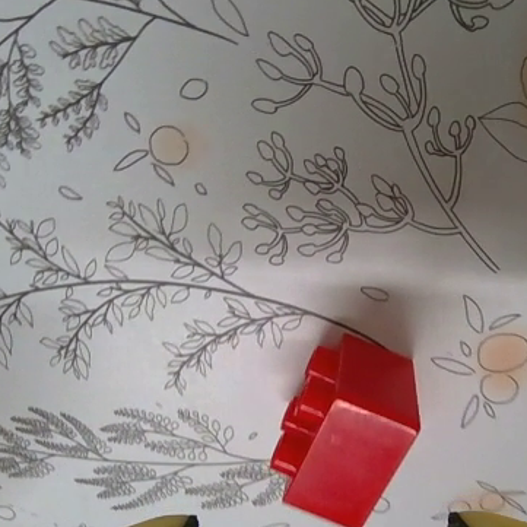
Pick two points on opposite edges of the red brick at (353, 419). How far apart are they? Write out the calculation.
Physical span ≈ 4.3 cm
Endpoints: (310, 513), (386, 349)
Span in the image = √((386 - 310)² + (513 - 349)²) = 181 px
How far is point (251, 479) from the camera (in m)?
0.17
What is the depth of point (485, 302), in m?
0.14
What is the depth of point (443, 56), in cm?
11.7
